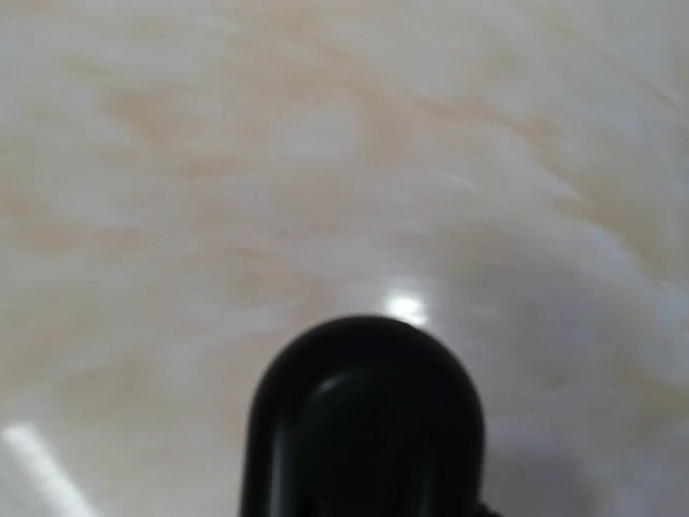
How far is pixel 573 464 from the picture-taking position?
0.116 m

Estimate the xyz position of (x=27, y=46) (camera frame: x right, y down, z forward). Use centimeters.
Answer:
(-11.3, -7.7, 17.6)

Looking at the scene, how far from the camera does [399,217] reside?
13.6 cm

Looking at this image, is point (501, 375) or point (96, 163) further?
point (96, 163)

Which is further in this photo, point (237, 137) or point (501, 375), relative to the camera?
point (237, 137)

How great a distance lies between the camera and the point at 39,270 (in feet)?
0.504

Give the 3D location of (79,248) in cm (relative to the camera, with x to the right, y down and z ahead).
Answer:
(-7.6, -0.3, 15.2)

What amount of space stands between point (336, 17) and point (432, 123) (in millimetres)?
45

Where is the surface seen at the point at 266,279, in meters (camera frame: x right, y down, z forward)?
(-0.019, 0.005, 0.139)

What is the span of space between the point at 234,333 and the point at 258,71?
75 millimetres

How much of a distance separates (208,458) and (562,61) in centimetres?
13.9

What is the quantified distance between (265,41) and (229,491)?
125 mm

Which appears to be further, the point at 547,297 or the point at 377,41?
the point at 377,41

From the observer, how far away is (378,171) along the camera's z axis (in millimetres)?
140

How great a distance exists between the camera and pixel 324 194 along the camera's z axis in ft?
0.464

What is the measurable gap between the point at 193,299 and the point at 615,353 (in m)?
0.106

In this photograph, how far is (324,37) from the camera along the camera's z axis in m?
0.152

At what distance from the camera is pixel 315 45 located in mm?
152

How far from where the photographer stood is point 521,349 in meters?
0.124

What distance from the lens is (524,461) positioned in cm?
11.8

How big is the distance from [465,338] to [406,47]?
0.264ft
